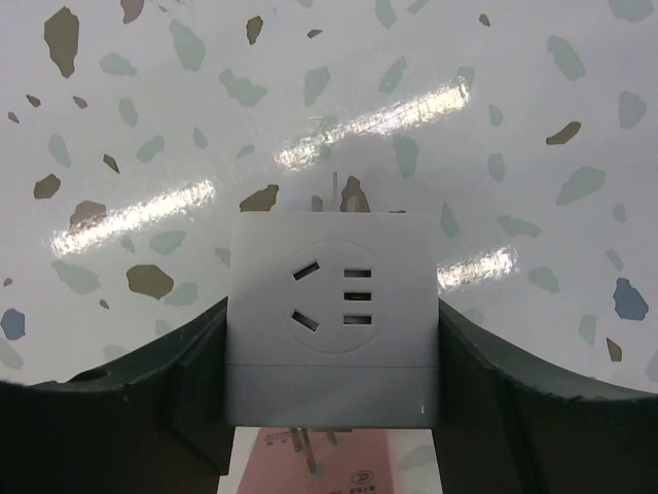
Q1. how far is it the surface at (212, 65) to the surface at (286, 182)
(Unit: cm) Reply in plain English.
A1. The real-world distance between the surface at (212, 65) and the surface at (286, 182) is approximately 5.4 cm.

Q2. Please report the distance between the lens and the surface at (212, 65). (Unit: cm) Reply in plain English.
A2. The surface at (212, 65) has a depth from the camera of 15.9 cm.

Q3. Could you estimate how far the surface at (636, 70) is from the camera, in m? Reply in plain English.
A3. The surface at (636, 70) is at a depth of 0.153 m.

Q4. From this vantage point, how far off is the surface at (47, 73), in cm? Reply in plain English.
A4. From where the picture was taken, the surface at (47, 73) is about 16.2 cm away.

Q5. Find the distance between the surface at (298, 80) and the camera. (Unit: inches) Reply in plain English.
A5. From the viewpoint of this photo, the surface at (298, 80) is 6.3 in away.

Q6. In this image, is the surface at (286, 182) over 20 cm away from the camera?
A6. No

